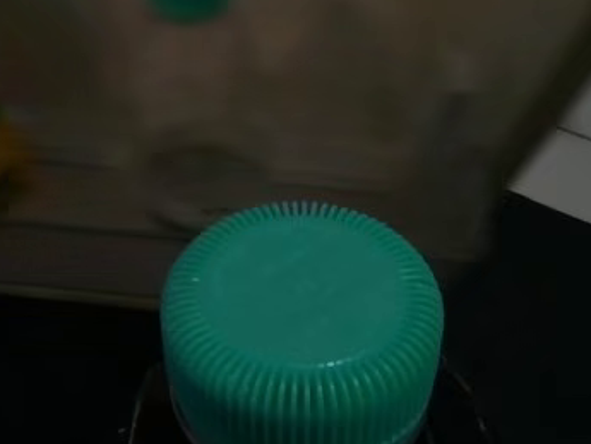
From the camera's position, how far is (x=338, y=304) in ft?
0.236

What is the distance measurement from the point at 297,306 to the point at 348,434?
0.013m

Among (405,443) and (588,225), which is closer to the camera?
(405,443)

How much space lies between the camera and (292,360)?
66 mm

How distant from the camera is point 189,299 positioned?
0.233ft

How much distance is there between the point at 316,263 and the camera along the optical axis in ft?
0.249

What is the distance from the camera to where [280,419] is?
6.5 cm

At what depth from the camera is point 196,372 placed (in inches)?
2.63

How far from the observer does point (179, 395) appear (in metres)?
0.071

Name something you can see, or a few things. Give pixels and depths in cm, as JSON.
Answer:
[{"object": "held bottle", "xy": [300, 336], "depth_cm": 6.8}]

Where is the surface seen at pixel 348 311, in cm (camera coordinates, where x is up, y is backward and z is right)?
(-0.9, -7.1, 0.5)

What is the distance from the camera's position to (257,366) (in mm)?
65

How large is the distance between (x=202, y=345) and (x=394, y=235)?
2.8 cm

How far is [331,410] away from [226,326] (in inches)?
0.51

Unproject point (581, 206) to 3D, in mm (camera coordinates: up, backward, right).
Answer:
(14, -657, 258)

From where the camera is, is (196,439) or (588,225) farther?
(588,225)
